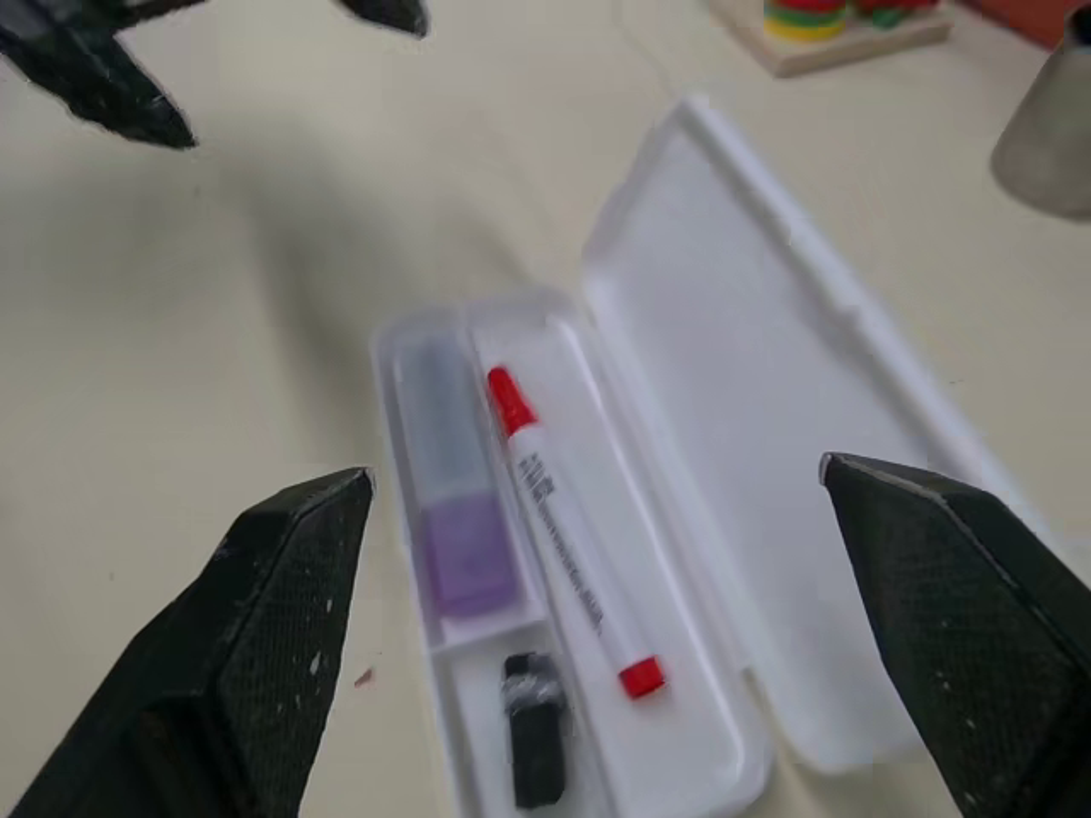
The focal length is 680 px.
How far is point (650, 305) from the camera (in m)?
0.249
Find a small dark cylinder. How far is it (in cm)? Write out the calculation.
Position in the image: (534, 752)
Endpoints: (508, 733), (567, 725)
Size in pixels = sqrt((567 - 508)^2 + (733 - 725)^2) = 60 px
Actual size ≈ 1.7 cm
Distance = focal length * actual size / size in pixels = 680 * 1.7 / 60 = 19.3 cm
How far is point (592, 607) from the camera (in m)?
0.212
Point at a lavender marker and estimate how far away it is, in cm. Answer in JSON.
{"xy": [452, 496], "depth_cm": 22.5}
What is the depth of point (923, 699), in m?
0.078
